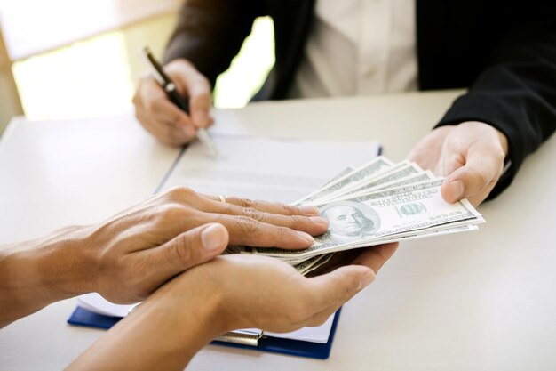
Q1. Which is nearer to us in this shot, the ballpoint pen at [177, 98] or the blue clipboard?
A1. blue clipboard

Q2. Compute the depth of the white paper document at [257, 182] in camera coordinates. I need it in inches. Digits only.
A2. 31.2

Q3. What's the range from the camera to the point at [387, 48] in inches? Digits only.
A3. 37.5

